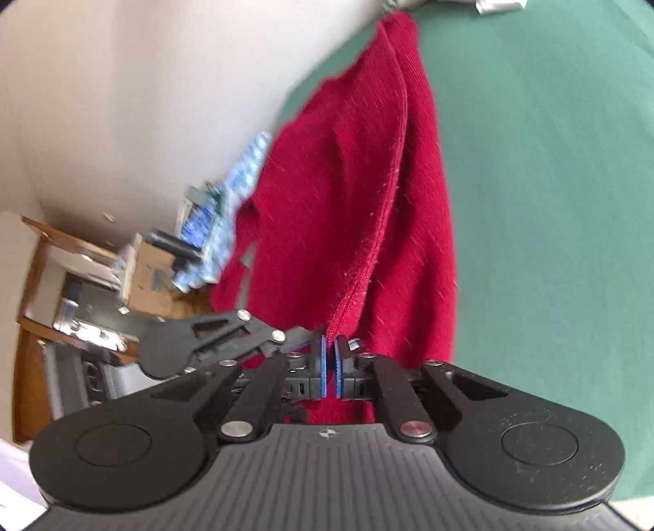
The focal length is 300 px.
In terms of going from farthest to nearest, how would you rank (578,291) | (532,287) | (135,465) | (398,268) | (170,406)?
(398,268) → (532,287) → (578,291) → (170,406) → (135,465)

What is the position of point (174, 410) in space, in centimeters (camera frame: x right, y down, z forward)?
(-3.8, 3.3, 6.1)

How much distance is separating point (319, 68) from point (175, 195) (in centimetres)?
82.5

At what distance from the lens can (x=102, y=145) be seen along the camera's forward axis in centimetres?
79.7

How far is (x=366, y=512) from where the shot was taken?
37mm

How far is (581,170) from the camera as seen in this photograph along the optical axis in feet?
0.509

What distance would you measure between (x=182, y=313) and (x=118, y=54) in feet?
3.694

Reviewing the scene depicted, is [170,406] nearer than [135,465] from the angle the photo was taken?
No

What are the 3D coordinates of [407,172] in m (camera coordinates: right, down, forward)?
(0.071, -0.095, 0.266)

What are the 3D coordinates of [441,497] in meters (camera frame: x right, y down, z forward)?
(0.019, 0.038, 0.039)

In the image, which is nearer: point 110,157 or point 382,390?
point 382,390

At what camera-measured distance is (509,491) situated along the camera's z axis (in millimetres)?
37

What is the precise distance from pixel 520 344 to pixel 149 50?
882 millimetres

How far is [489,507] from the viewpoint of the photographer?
0.035 meters

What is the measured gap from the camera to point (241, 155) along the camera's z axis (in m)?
0.890

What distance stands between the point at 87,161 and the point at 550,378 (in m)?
1.425

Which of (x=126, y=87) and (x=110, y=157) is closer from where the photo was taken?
(x=126, y=87)

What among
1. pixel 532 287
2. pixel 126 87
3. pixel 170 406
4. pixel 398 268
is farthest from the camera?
pixel 126 87

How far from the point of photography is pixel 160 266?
125.5cm

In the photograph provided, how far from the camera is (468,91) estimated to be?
26.0cm

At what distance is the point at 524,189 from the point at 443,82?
194 mm

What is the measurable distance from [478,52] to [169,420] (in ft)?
1.371

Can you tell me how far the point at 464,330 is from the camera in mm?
205
